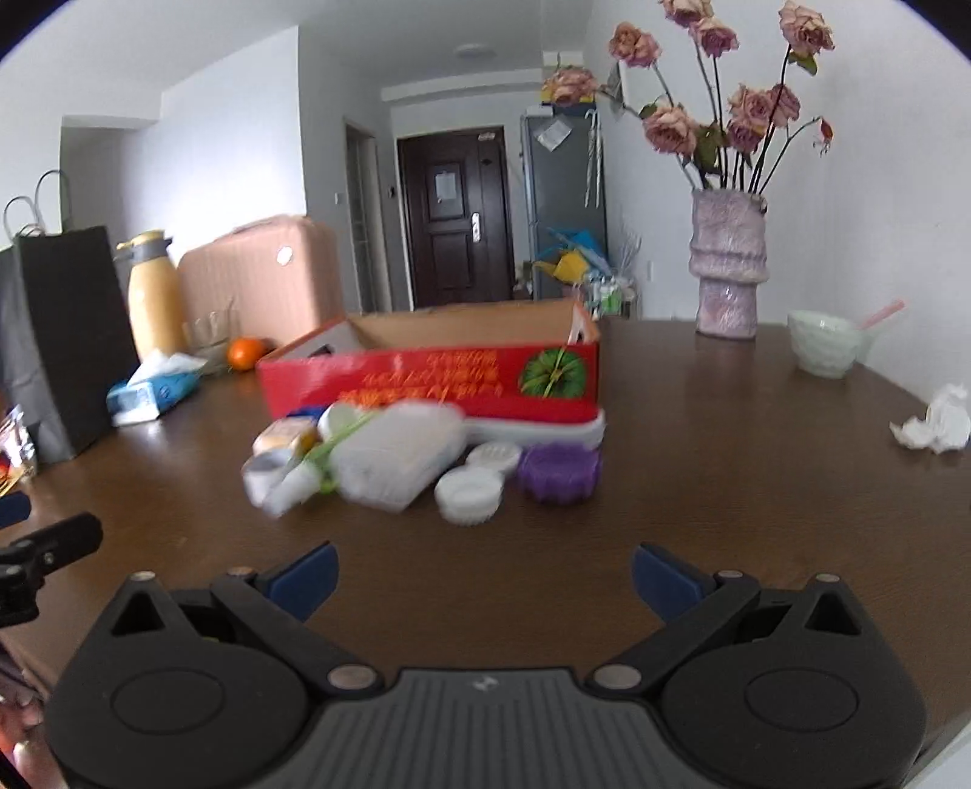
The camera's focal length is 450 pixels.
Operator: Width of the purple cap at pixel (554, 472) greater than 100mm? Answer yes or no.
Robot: no
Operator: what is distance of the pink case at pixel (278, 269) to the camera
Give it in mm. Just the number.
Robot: 669
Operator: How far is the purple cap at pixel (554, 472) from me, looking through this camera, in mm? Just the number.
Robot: 276
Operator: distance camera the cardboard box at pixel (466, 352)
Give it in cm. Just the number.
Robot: 38.1
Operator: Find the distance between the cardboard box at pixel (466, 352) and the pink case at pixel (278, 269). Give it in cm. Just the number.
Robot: 49.2
